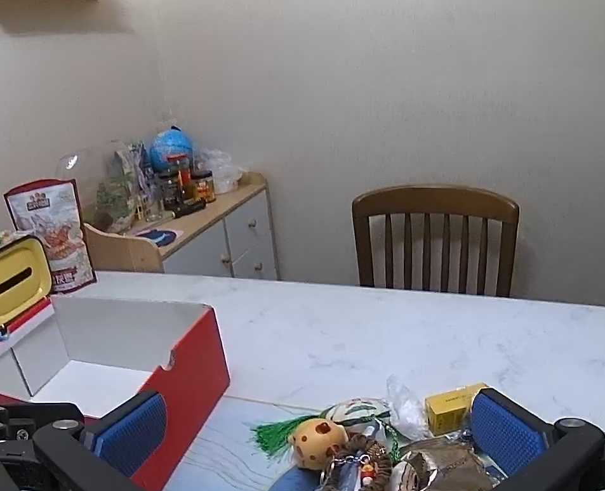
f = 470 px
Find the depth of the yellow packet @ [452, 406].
I'd say 43.6 centimetres.

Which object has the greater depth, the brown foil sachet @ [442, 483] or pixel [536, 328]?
The more distant is pixel [536, 328].

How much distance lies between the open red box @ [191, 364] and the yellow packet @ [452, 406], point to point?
roughly 27.2 centimetres

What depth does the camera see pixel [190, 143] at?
142.0 centimetres or so.

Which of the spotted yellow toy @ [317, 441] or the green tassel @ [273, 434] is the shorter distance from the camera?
Closer: the spotted yellow toy

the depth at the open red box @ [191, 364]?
Approximately 48.0 centimetres.

